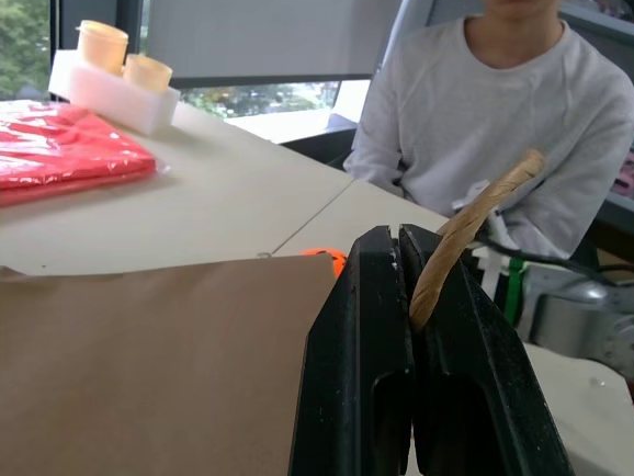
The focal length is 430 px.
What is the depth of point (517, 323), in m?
0.337
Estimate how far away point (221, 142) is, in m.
0.680
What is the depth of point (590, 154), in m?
0.704
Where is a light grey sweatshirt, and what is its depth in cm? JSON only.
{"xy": [450, 120], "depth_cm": 80.1}
